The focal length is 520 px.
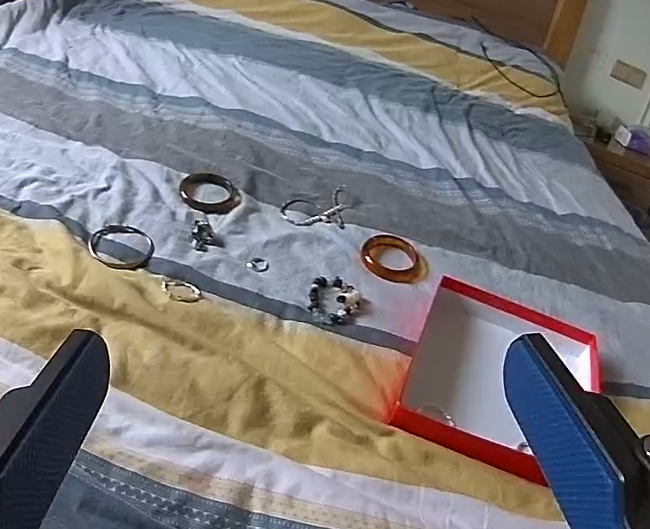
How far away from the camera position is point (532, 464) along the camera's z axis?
40.9 centimetres

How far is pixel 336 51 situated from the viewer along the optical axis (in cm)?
139.9

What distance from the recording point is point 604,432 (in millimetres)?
85

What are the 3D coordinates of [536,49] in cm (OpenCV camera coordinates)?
(79.3, -76.7, 169.8)

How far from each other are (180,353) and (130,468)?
0.127 metres

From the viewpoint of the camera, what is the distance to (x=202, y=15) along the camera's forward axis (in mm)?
1406

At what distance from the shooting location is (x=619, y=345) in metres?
0.595

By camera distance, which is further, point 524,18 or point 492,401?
point 524,18

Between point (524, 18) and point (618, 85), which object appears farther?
point (618, 85)

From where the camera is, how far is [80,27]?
1101 millimetres

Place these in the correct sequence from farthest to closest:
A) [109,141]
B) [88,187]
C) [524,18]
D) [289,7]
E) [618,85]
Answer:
1. [618,85]
2. [524,18]
3. [289,7]
4. [109,141]
5. [88,187]

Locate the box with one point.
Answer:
(444, 415)

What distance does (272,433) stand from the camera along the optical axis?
1.364 feet

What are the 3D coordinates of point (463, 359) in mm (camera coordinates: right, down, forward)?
(145, 103, 535)

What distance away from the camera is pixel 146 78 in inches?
36.20

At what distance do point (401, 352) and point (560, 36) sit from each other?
1.785 metres

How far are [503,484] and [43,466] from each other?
41.8 centimetres

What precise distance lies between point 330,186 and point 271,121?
0.690ft
